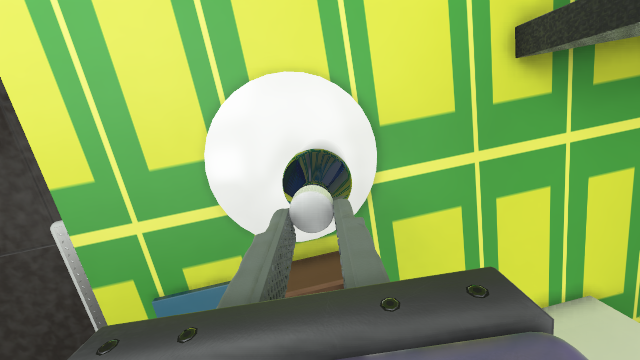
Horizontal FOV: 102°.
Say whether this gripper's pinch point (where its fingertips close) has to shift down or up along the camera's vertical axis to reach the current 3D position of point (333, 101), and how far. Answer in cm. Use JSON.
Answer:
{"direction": "up", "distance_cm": 15.1}

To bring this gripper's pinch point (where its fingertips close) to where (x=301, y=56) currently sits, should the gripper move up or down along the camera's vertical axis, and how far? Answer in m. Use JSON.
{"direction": "up", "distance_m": 0.219}

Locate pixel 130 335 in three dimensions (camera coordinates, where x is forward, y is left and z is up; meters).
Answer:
(0.069, 0.049, -0.041)

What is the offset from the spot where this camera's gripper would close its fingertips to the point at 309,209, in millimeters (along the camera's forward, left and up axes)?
(-11, 3, 8)

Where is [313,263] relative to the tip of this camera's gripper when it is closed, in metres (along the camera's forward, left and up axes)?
(0.269, 0.007, -0.116)

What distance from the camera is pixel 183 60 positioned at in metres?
0.389

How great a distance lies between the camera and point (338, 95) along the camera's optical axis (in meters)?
0.413

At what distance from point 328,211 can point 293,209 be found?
2.3 cm

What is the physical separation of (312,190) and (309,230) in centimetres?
2.7

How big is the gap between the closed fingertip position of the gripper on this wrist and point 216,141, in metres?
0.284

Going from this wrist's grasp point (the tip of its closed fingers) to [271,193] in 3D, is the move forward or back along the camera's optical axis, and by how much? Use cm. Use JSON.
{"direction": "forward", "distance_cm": 24.2}

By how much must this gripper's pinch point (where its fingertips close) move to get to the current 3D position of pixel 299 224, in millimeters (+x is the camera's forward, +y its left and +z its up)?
(-8, 10, -2)

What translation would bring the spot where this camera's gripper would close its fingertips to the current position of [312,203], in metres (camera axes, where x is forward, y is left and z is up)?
(-0.012, 0.001, 0.013)

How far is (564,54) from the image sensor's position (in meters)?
0.457

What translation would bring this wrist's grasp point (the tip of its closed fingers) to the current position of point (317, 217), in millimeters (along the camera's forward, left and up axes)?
(-10, -2, 3)

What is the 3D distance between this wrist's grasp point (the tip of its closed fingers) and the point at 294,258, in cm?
31.5

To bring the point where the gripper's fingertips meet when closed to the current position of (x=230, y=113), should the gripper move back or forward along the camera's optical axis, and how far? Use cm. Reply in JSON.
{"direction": "forward", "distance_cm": 21.5}

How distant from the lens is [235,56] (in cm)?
39.6

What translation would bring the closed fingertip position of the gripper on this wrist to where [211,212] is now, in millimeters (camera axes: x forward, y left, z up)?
(256, 177, -27)

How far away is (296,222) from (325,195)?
27 mm
